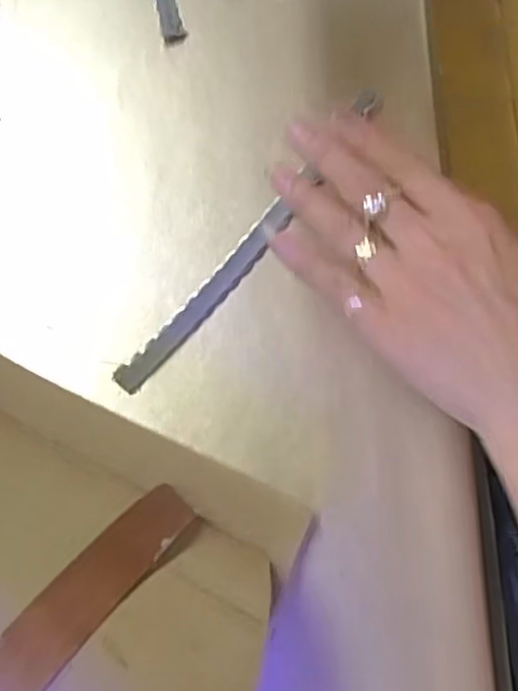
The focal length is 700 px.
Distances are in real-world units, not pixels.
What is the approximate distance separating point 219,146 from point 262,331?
9.7 centimetres

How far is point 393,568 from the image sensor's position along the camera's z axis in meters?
0.324

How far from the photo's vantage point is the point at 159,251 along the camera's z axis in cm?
33.8

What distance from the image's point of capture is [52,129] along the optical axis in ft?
1.123

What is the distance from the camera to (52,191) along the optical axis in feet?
1.104

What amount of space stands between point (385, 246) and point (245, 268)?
75 millimetres

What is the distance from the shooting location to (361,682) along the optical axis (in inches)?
12.47

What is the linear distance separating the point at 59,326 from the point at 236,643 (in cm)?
16.4

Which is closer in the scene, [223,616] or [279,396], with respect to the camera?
[223,616]

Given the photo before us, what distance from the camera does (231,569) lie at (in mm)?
276

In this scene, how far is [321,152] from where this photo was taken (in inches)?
11.91

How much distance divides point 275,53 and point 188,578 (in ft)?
0.841

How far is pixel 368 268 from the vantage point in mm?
291

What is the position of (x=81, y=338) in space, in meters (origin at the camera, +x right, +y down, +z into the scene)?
(-0.086, -0.004, 0.330)

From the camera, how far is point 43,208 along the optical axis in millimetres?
335

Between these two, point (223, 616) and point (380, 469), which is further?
point (380, 469)

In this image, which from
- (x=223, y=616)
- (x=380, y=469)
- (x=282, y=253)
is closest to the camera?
(x=223, y=616)

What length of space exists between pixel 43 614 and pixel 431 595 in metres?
0.179

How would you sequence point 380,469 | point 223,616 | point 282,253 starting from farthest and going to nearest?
point 380,469 > point 282,253 > point 223,616

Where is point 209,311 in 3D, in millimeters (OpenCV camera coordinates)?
(-24, -17, 332)

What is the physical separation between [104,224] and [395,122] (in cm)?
17.3

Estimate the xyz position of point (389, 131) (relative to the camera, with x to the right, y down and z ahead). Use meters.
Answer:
(0.073, -0.121, 0.389)
